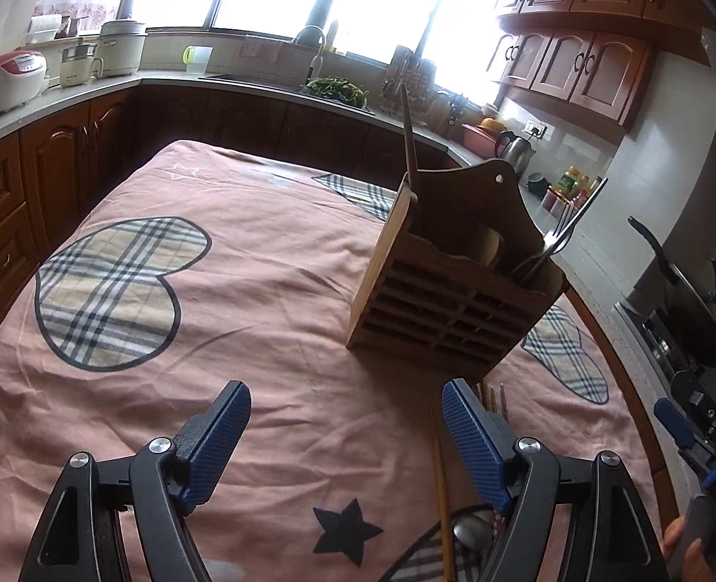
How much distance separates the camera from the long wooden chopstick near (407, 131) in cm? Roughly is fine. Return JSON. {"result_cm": 21}
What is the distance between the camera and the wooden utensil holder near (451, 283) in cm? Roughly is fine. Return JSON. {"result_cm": 22}
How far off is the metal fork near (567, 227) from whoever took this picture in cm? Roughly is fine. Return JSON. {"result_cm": 22}
